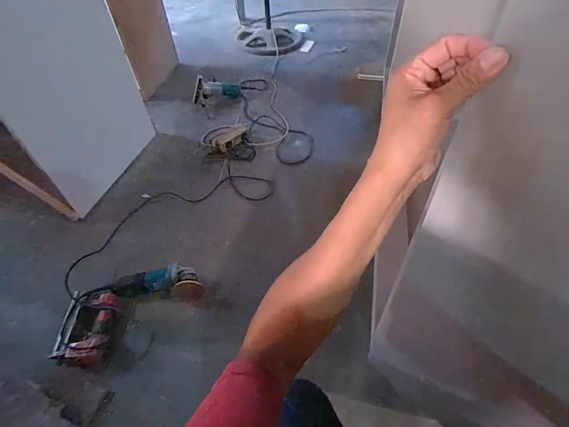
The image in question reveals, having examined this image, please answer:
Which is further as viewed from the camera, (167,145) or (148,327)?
(167,145)

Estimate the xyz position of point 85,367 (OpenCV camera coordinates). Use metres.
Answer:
(-0.537, 0.418, 0.879)

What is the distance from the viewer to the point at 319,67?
6.433ft

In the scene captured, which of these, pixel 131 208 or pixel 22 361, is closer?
pixel 22 361

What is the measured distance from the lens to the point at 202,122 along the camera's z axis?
5.638 feet

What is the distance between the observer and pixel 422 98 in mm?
274

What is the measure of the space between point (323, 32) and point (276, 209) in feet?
5.481

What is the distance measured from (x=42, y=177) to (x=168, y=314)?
0.563 m

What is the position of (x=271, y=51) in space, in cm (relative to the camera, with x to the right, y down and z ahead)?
(-8.9, -109.0, 217.8)

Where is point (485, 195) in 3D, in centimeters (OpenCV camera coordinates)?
(19.2, -1.8, 30.8)

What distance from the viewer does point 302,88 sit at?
5.979 feet

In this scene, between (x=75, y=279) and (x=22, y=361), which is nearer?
(x=22, y=361)

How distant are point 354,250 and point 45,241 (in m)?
1.201

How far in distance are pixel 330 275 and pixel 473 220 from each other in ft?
0.522

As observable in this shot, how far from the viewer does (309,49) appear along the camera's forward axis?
214.0cm

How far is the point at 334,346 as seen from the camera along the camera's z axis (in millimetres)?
854

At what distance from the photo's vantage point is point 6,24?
755mm

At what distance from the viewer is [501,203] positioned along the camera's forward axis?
30.4cm

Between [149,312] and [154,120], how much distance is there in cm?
97.7

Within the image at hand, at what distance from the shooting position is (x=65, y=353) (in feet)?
2.821

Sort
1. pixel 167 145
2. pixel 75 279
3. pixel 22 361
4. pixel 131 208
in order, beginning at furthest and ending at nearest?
pixel 167 145 > pixel 131 208 > pixel 75 279 > pixel 22 361

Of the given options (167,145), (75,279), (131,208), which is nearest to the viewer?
(75,279)

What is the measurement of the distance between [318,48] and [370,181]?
6.971 feet
